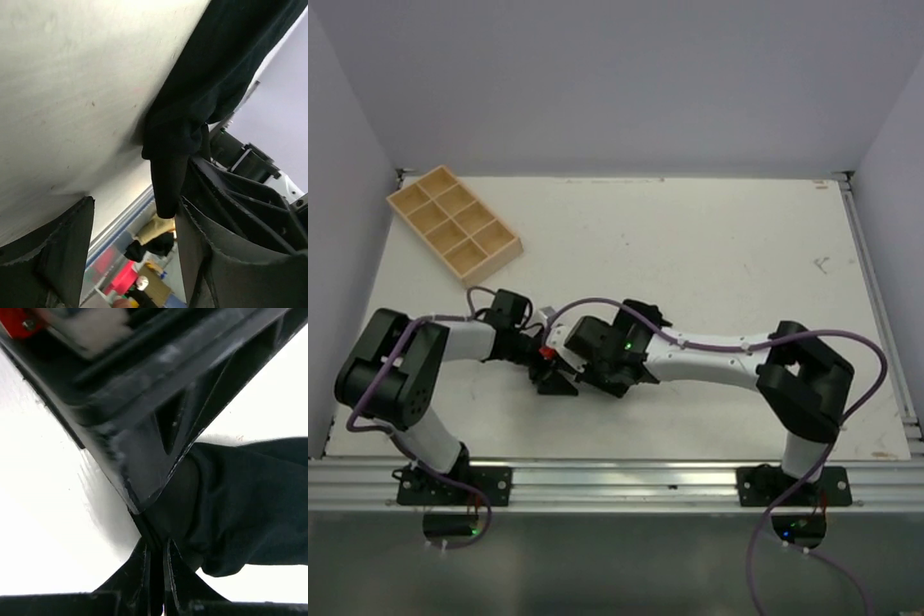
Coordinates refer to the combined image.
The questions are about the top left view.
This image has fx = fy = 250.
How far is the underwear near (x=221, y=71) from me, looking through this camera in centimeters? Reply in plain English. 12.6 cm from the camera.
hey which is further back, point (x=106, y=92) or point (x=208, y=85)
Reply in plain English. Point (x=208, y=85) sits farther back.
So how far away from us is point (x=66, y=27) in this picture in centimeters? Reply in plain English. The camera is 5.5 cm from point (x=66, y=27).
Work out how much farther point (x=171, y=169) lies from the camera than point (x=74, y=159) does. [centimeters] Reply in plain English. Around 4.1 cm, I think.
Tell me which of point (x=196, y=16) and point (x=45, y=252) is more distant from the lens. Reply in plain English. It would be point (x=196, y=16).
